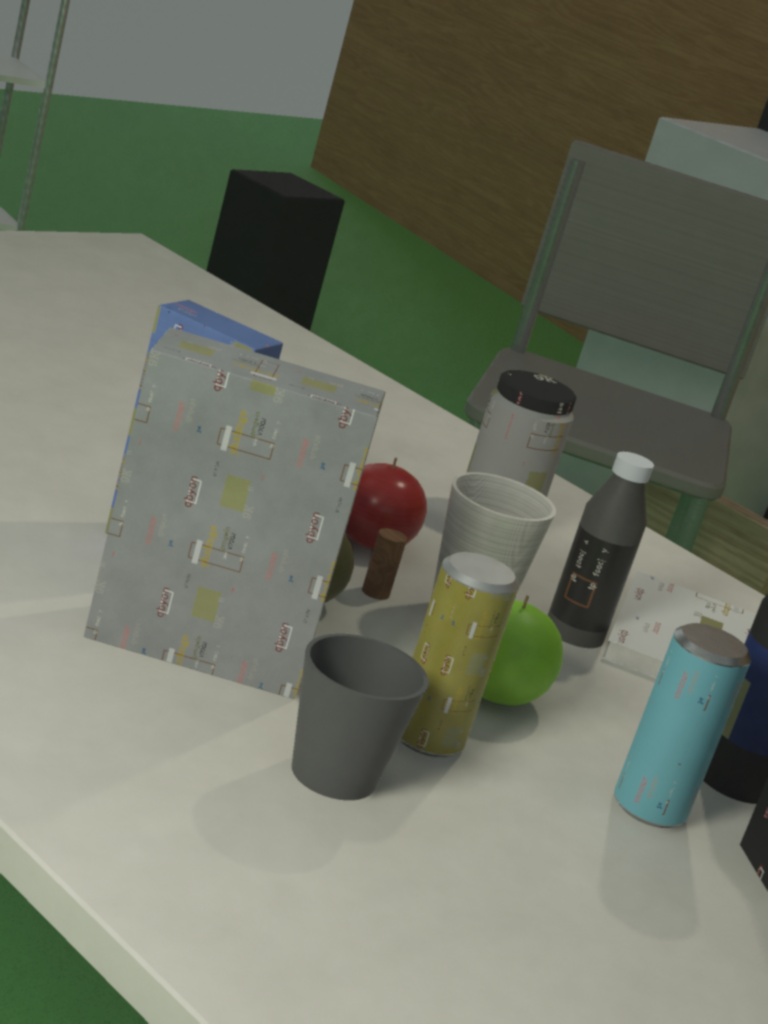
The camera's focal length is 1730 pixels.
How wide should I open the fingers to get around the cup at (351, 721)?
a) 0.03 m b) 0.07 m c) 0.05 m d) 0.02 m
b)
What is the longest dimension of the cup at (351, 721)?
a) 0.07 m b) 0.10 m
b)
The can at (681, 724) — depth?
a) 0.58 m b) 1.13 m
b)
